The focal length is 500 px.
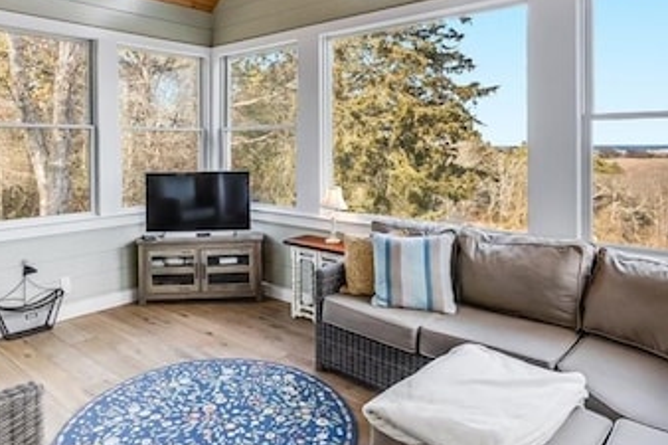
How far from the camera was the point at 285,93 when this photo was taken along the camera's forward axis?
460 centimetres

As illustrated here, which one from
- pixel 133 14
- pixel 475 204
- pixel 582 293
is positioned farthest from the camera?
pixel 133 14

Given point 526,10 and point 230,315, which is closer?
point 526,10

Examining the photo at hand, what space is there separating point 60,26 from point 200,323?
2.75 meters

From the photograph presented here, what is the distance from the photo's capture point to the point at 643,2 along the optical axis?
282 cm

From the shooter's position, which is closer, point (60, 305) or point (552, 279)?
point (552, 279)

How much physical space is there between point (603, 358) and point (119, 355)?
9.54 feet

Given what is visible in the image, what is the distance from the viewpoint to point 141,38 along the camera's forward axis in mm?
4392

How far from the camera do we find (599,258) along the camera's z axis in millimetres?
2775

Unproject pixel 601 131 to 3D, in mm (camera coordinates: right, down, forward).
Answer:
(1570, -565, 3048)

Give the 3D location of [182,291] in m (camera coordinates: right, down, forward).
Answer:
(-1.40, 0.60, 4.57)

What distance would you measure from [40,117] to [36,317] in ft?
5.35

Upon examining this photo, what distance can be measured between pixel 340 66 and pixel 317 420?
9.00 ft

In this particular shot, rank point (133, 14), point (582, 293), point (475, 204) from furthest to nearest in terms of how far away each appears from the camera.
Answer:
point (133, 14), point (475, 204), point (582, 293)

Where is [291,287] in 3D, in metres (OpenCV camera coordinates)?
(-0.41, 0.55, 4.60)

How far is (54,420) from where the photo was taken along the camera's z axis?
272cm

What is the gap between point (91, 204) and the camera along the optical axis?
4.32 meters

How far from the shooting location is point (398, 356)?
290 centimetres

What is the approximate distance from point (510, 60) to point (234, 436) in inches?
111

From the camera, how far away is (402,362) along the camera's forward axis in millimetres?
2889

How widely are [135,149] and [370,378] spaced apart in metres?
3.08

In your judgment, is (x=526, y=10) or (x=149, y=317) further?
(x=149, y=317)

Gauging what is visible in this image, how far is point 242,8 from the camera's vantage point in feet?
15.4
